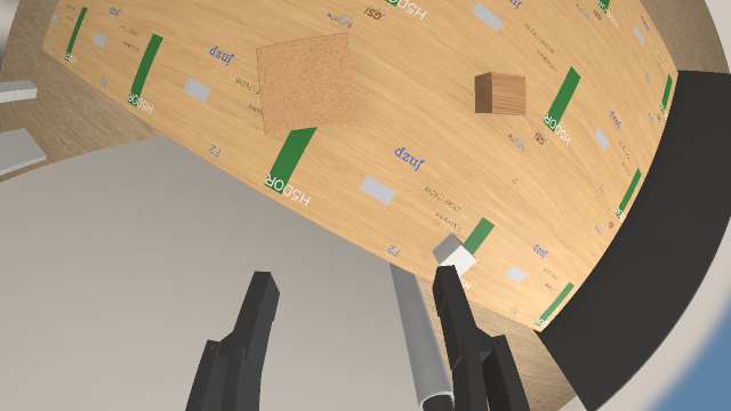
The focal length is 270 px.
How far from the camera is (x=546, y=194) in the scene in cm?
35.3

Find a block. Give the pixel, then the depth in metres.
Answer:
(454, 254), 0.333 metres

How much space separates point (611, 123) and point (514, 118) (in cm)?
23.2

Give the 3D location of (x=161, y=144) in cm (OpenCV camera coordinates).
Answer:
(-93.3, -28.0, 95.0)

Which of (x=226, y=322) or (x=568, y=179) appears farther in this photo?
(x=226, y=322)

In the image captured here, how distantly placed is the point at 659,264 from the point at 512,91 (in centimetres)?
43.5

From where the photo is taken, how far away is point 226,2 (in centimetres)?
25.1

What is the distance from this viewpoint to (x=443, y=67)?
11.57 inches

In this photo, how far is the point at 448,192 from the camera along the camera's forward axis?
1.139 feet

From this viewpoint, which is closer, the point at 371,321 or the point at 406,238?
the point at 406,238

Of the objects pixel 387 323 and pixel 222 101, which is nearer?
pixel 222 101

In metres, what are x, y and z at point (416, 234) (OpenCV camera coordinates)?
(0.071, 0.041, 0.366)

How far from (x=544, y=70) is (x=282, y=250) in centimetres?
87.5

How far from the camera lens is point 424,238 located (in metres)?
0.368

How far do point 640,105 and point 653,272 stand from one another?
12.69 inches

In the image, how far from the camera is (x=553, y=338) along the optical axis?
1.375 feet

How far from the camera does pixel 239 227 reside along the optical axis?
83.9cm

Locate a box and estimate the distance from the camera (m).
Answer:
[306,83], 0.265 m

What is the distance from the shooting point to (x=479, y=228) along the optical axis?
367 millimetres
